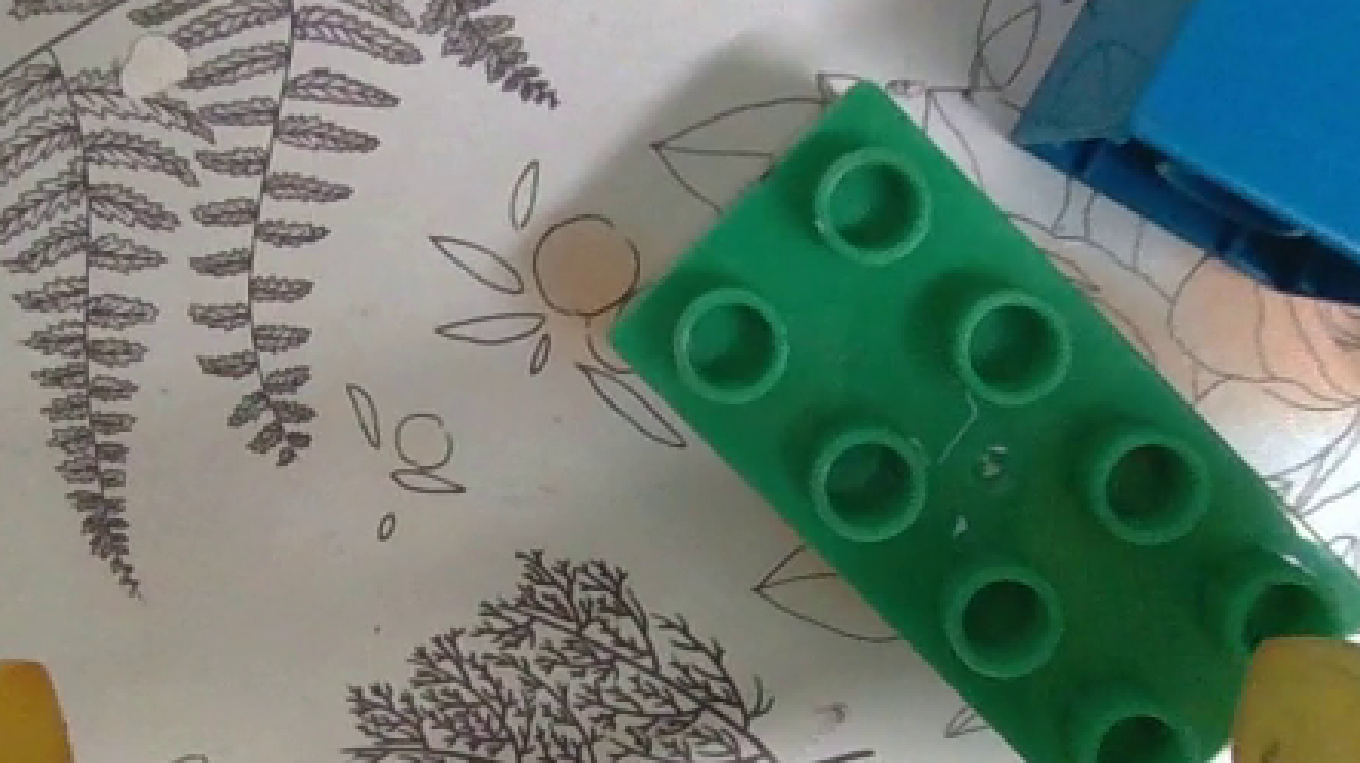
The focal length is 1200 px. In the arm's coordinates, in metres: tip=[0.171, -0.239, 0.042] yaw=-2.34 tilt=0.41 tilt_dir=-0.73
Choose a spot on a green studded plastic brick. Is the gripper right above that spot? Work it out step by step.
Green studded plastic brick: at (984, 458)
Spot straight below the gripper: (652, 597)
Error right in the image ≈ 0.029 m
Error up in the image ≈ 0.017 m
Image right, in the arm's axes = (cos(yaw), sin(yaw)) = (cos(-2.34), sin(-2.34)) = (-0.696, -0.718)
Image up, in the arm's axes = (-sin(yaw), cos(yaw)) = (0.718, -0.696)
Move = error right × image right + error up × image up = 0.029 × (-0.696, -0.718) + 0.017 × (0.718, -0.696) = (-0.008, -0.033) m
Target = tip + move = (0.171, -0.239) + (-0.008, -0.033) = (0.163, -0.272) m
Distance to move = √((-0.008)² + (-0.033)²) = 0.034 m
Lined up (within 0.02 m)? 0.034 ≥ 0.02, so no
